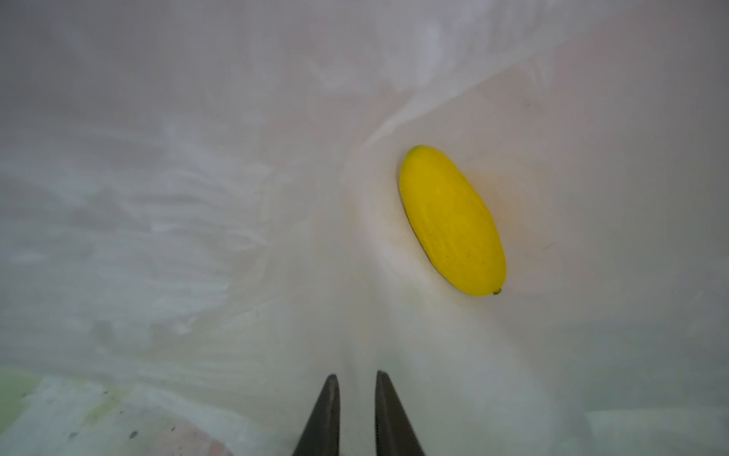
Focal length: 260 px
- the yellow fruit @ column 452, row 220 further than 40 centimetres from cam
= nope
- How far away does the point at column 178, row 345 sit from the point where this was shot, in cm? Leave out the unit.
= 11.8
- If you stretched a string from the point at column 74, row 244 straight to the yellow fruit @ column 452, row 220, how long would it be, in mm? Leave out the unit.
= 208
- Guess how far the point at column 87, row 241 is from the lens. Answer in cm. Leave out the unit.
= 11.4
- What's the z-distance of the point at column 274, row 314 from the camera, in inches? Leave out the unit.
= 5.6
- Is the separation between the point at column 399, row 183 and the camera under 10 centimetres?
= nope
